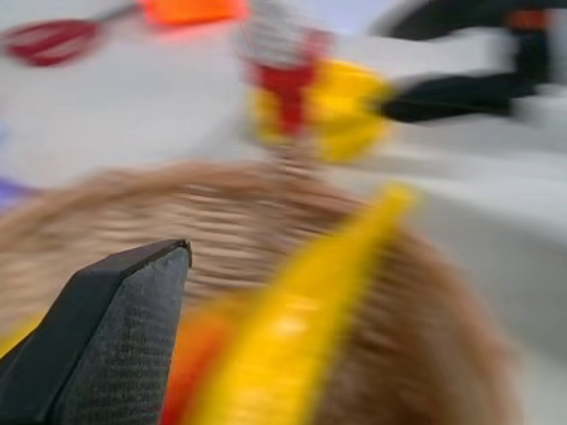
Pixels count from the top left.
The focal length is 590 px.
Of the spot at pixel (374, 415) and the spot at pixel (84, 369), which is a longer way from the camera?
The spot at pixel (374, 415).

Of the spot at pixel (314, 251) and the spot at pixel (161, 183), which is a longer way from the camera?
The spot at pixel (161, 183).

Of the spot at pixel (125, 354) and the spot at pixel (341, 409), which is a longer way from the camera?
The spot at pixel (341, 409).

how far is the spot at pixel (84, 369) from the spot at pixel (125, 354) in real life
1.1 centimeters.

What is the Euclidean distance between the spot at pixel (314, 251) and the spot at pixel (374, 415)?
7.2 centimeters.

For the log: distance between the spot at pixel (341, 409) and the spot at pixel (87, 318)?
17.4 centimeters.

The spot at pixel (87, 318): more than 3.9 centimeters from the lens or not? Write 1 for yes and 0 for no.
1

